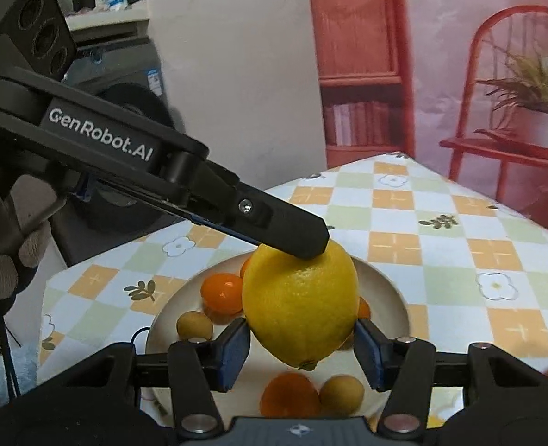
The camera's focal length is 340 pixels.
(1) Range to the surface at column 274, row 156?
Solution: Somewhere near 119.9 centimetres.
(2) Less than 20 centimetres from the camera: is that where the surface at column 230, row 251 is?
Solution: no
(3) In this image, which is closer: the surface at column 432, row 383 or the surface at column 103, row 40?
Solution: the surface at column 432, row 383
